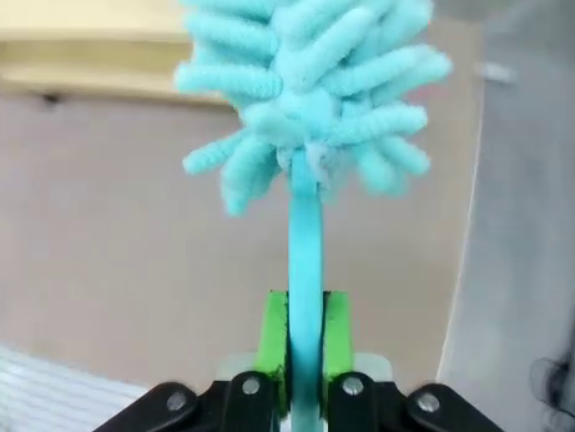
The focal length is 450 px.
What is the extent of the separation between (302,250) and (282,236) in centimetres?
48.1

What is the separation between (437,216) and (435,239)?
3.1 cm

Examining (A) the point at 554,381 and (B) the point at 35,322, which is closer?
(B) the point at 35,322

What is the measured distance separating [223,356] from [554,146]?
1.377 meters

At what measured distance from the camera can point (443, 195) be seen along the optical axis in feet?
1.949

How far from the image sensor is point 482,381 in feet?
4.716

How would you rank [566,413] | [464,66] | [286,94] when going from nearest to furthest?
[286,94] < [464,66] < [566,413]

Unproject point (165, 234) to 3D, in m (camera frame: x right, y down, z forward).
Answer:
(-0.169, 0.025, 0.607)

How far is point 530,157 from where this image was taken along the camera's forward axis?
1.404 metres

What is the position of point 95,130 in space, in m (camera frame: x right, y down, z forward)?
(-0.276, -0.122, 0.601)

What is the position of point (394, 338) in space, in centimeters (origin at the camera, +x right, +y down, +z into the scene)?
(15.0, 17.2, 60.4)

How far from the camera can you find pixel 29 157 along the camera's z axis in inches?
23.82

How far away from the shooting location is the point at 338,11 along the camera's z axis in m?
0.097

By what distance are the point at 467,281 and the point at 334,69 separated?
4.839ft

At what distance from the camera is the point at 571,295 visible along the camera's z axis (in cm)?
141.5

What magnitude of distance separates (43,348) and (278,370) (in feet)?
2.184

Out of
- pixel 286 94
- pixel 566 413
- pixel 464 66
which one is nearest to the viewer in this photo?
pixel 286 94

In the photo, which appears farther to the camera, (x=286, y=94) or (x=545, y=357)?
(x=545, y=357)

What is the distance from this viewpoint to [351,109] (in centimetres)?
10.7

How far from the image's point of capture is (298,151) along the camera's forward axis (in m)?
0.112

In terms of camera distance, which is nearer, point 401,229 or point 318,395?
point 318,395

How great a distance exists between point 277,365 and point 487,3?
166.3cm

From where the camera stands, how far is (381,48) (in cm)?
10.3
